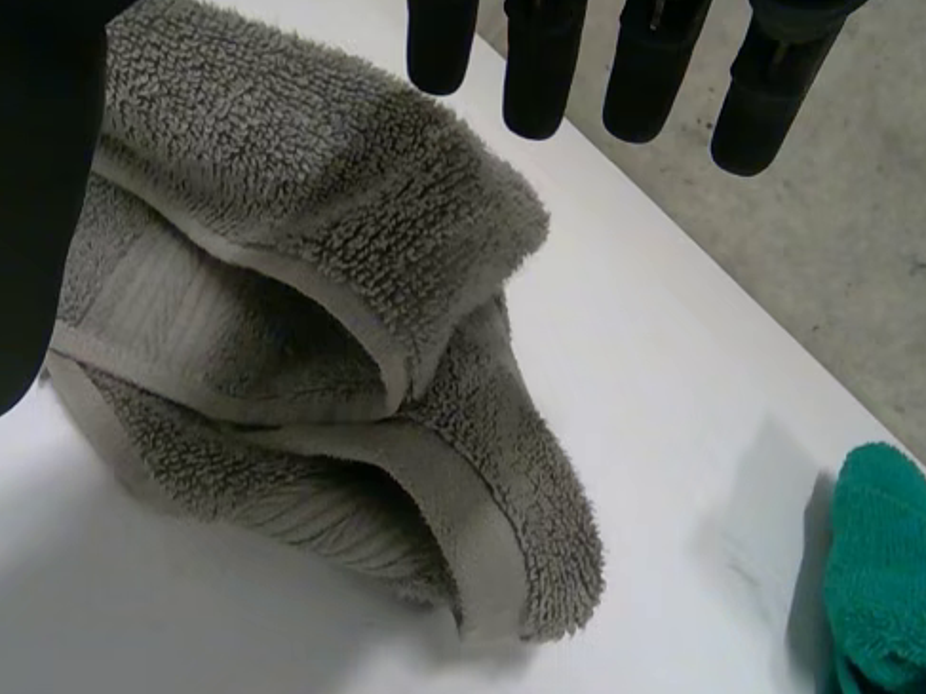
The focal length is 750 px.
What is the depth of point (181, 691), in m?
0.162
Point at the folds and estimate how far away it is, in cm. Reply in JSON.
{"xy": [288, 204], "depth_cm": 19.1}
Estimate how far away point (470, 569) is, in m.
0.175
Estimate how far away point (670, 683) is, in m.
0.256
